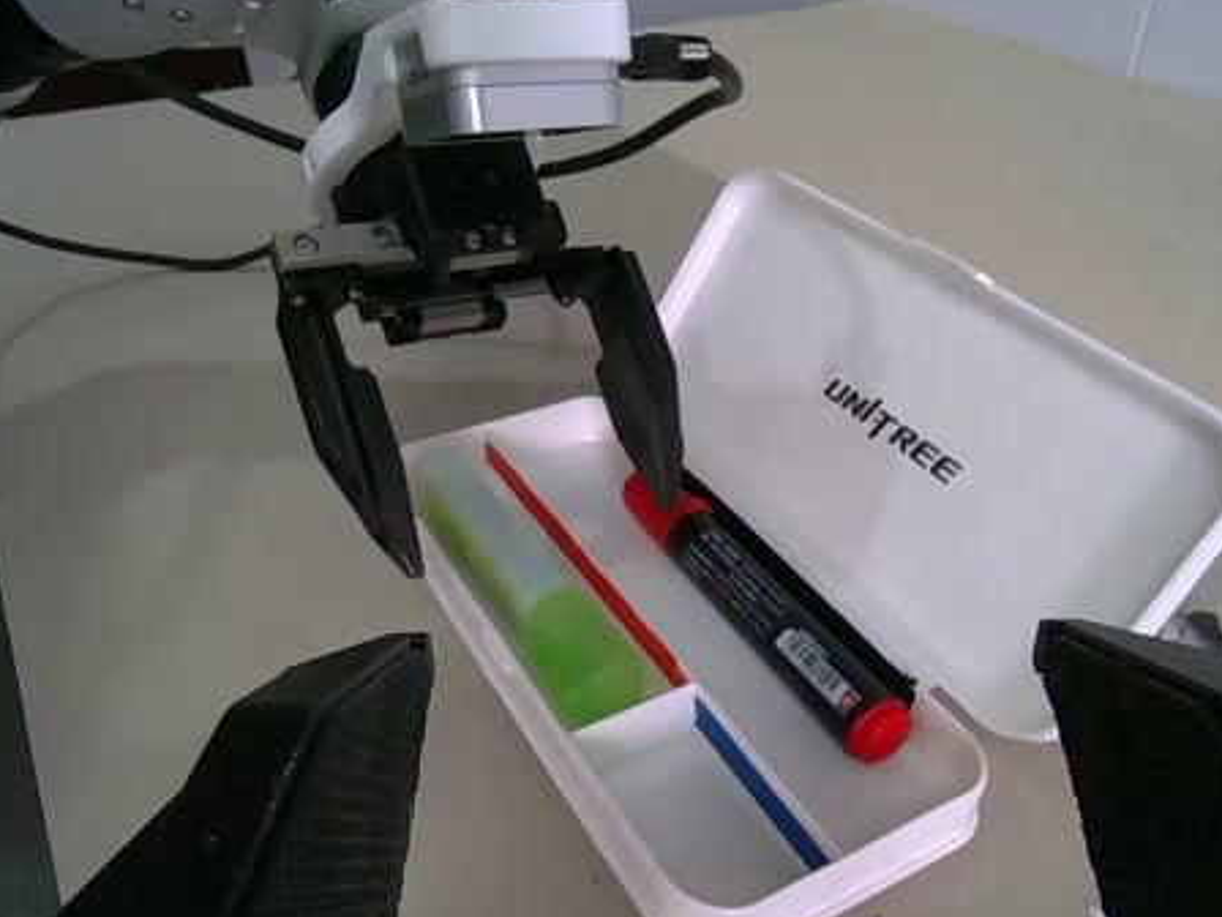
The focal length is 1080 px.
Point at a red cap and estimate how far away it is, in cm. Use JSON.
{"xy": [876, 735], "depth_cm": 26.9}
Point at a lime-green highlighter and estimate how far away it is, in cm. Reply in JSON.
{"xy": [587, 667], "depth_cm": 28.8}
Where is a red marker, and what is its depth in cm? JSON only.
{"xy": [836, 686], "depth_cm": 28.1}
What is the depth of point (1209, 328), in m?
0.452
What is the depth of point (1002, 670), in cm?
27.4
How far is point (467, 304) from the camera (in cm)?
31.2
